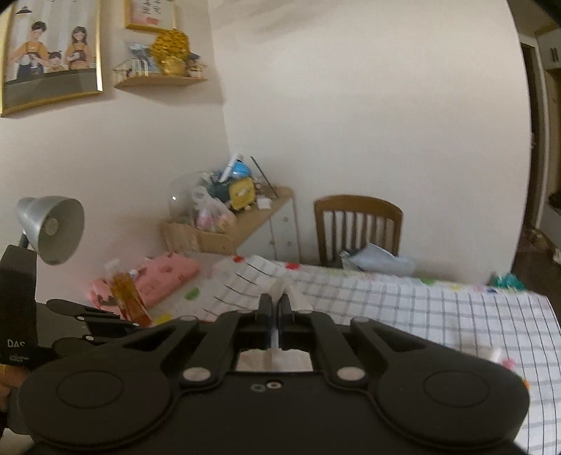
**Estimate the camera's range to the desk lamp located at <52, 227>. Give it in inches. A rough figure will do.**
That's 14 inches.

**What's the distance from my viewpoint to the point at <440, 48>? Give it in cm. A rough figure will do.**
It's roughly 73 centimeters from the lens.

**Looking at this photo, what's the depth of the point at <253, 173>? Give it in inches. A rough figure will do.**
Depth: 54 inches.

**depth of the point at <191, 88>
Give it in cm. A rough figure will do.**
Estimated at 105 centimeters.

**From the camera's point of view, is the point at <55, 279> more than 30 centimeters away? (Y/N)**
Y

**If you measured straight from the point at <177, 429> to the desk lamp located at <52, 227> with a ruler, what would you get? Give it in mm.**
Estimated: 534 millimeters.

